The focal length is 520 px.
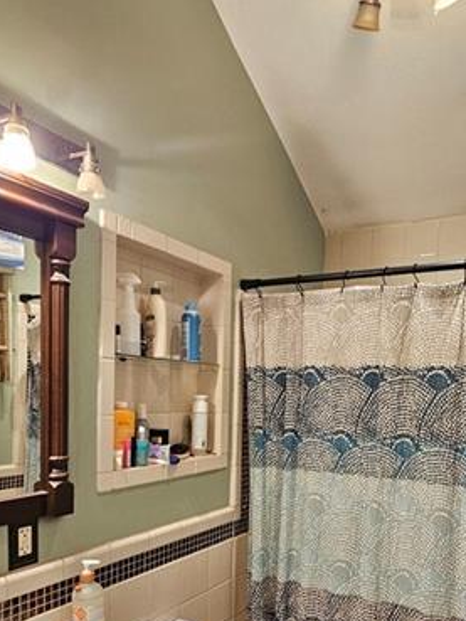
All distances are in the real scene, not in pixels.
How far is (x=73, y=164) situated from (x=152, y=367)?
608mm

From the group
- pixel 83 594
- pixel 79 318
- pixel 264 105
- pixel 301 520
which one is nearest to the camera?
pixel 83 594

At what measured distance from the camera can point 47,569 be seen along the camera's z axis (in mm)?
1282

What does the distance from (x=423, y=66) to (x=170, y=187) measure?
884 millimetres

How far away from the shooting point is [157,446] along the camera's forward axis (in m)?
1.65

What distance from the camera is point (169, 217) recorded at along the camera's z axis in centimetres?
178

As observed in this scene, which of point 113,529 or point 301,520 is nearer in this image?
point 113,529

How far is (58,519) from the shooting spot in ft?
4.39

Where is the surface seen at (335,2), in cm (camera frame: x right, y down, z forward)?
(31, -85, 174)

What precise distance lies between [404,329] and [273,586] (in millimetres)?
1078

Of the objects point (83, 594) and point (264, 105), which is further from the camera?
point (264, 105)

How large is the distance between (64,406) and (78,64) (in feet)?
2.83

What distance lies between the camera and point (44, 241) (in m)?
1.43

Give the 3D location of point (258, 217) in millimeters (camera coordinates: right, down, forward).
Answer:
(110, -320, 2143)

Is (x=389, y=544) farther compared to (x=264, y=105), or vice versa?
(x=264, y=105)

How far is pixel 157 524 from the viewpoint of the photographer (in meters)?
1.60

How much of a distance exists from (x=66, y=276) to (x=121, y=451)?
1.68 ft

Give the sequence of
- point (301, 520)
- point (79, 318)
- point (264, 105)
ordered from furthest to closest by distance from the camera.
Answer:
point (264, 105) → point (301, 520) → point (79, 318)

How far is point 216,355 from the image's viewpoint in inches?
76.5

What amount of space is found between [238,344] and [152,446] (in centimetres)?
56

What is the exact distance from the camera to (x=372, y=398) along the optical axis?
1.70m

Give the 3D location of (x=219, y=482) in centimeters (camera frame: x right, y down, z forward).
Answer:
(-5, 65, 188)

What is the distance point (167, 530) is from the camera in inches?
63.3
